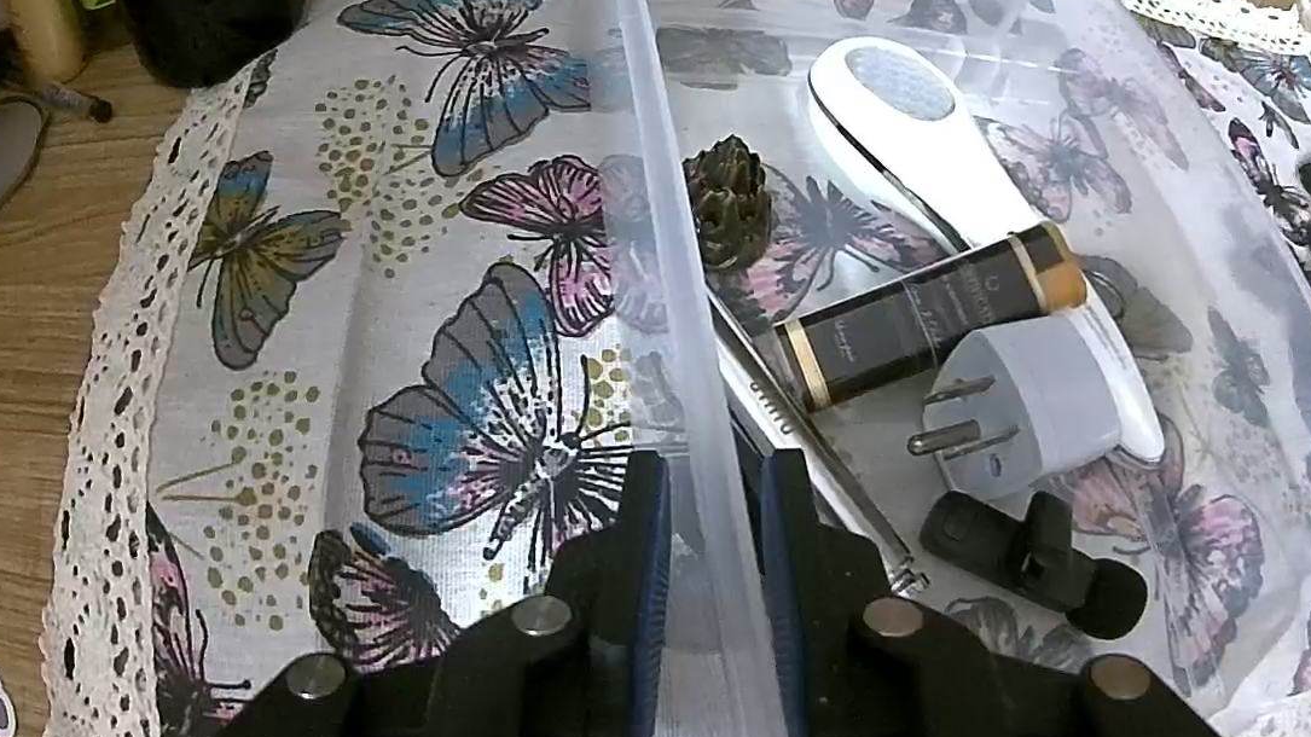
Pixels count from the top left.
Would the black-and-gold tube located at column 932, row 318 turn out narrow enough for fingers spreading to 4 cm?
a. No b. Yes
b

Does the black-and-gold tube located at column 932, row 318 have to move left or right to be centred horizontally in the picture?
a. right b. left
b

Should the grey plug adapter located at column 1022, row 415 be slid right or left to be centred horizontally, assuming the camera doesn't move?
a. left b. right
a

